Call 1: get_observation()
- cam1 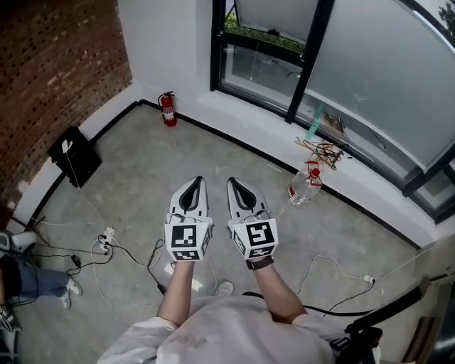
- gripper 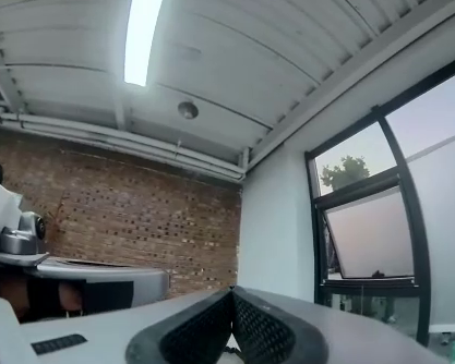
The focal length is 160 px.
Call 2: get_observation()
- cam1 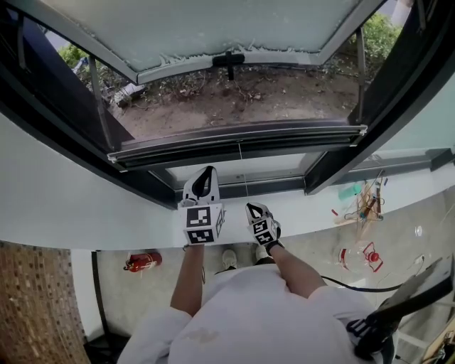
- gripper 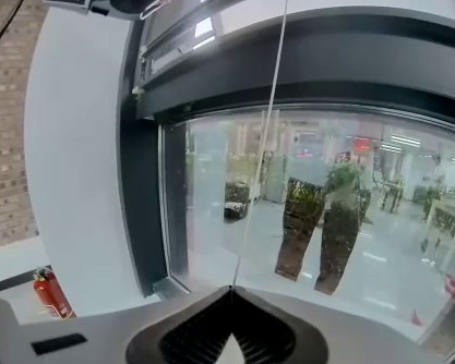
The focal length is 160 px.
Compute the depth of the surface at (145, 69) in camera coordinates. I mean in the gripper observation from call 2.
Approximately 39 centimetres.

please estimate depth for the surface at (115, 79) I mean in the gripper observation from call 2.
Approximately 39 centimetres.

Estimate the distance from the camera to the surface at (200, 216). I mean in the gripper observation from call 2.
Approximately 49 centimetres.

